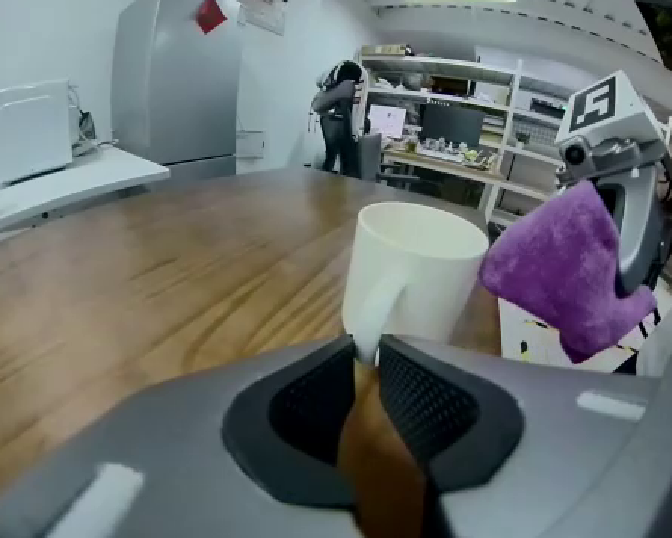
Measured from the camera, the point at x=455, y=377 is 6.6 centimetres away.
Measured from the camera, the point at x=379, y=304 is 10.7 centimetres away.
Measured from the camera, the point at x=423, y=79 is 242.7 centimetres away.
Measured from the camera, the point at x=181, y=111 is 81.5 centimetres away.
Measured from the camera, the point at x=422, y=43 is 232.1 centimetres away.
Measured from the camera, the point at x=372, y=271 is 13.4 centimetres away.
